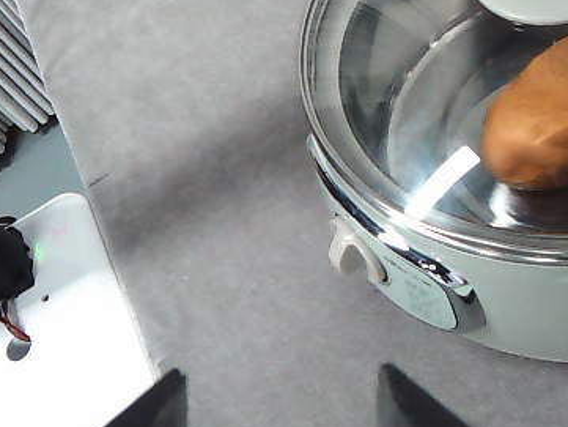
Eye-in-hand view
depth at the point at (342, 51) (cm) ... 36.4
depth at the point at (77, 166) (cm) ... 55.9
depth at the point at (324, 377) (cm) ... 41.1
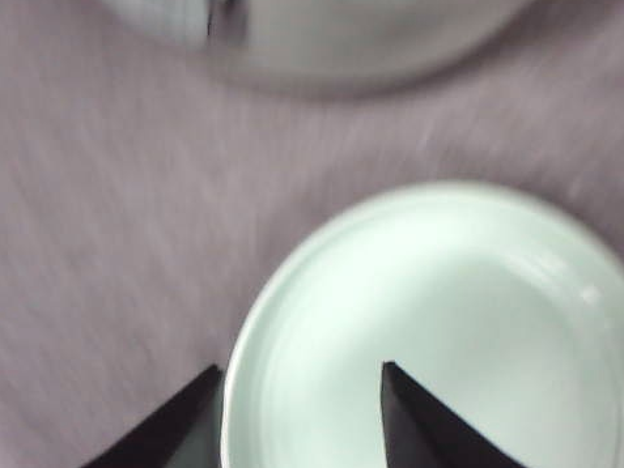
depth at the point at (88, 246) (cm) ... 25.4
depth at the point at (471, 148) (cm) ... 28.2
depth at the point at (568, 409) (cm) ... 27.6
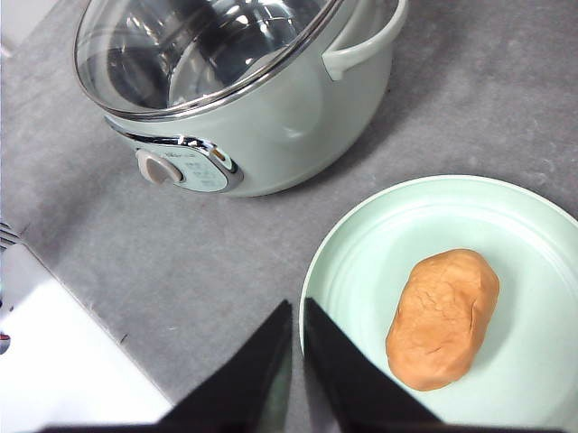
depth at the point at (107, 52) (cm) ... 35.4
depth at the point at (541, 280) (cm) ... 27.0
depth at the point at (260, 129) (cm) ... 28.0
